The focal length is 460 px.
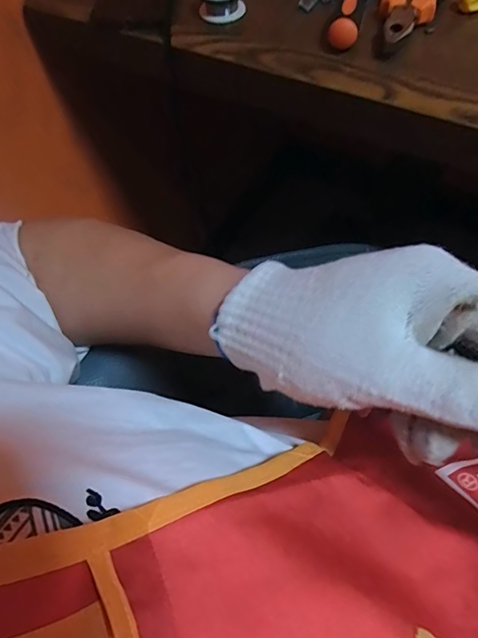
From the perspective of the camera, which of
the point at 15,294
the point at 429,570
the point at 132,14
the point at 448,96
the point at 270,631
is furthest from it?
the point at 132,14

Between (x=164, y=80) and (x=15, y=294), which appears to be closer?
(x=15, y=294)

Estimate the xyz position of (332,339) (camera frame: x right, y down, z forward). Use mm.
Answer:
(39, 9, 192)

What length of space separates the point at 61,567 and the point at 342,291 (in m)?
0.143

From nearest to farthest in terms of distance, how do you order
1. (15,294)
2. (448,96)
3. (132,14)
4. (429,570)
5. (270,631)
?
(270,631) < (429,570) < (15,294) < (448,96) < (132,14)

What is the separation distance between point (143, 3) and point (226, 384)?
0.437 meters

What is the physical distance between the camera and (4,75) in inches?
19.16

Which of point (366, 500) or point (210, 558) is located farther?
point (366, 500)

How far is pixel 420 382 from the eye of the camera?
0.608ft

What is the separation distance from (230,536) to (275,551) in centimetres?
2.0

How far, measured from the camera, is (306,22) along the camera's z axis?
1.354ft

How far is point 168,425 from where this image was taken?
248 mm

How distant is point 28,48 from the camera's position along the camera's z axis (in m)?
0.438

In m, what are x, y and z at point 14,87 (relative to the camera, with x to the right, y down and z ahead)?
(-0.259, -0.266, 0.509)

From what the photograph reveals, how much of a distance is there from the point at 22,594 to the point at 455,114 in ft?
1.208

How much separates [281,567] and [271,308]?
106 mm

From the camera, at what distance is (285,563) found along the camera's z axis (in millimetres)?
182

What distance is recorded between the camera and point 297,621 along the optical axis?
0.171m

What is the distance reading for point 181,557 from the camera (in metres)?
0.166

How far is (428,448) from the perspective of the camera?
205 millimetres

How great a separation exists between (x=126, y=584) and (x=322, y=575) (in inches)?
3.19

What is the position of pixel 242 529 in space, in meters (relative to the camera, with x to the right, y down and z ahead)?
(0.001, 0.084, 0.185)

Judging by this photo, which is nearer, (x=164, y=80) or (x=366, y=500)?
(x=366, y=500)
